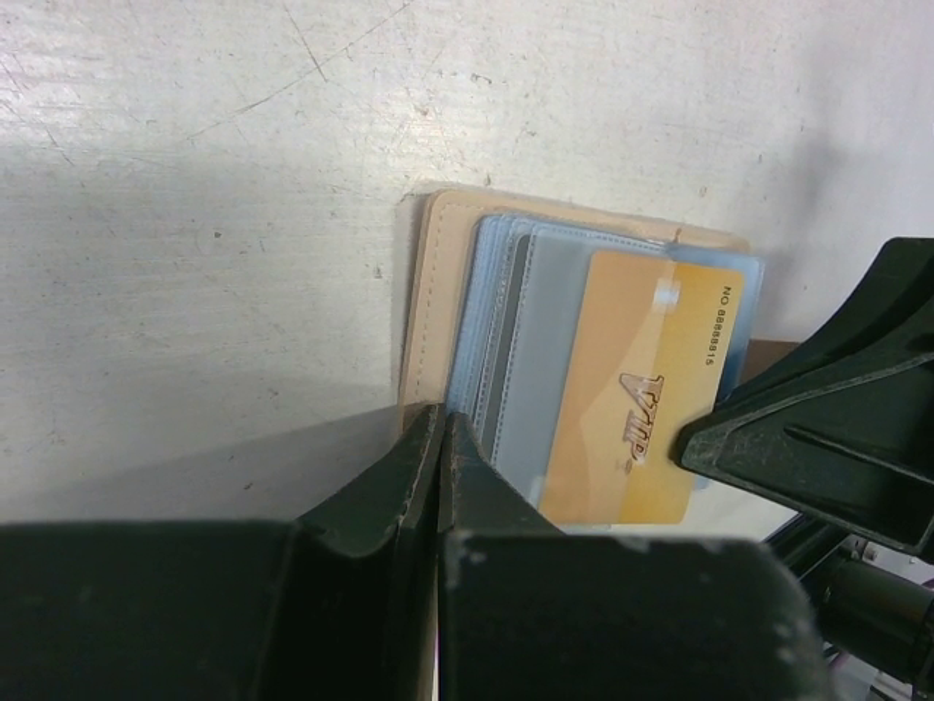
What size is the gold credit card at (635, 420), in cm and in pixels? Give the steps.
Actual size ≈ 8.2 cm
Endpoints: (614, 521), (670, 260)
Size in pixels = √((670 - 614)² + (521 - 260)²) = 267 px
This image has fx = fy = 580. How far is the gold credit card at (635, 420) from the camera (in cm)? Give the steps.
Depth = focal length · actual size / size in pixels = 580 · 8.2 / 267 = 17.8 cm
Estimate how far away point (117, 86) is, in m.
0.096
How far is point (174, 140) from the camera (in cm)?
10.3
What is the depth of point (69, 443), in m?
0.103
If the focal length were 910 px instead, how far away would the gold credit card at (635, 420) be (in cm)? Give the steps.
Depth = focal length · actual size / size in pixels = 910 · 8.2 / 267 = 27.9 cm
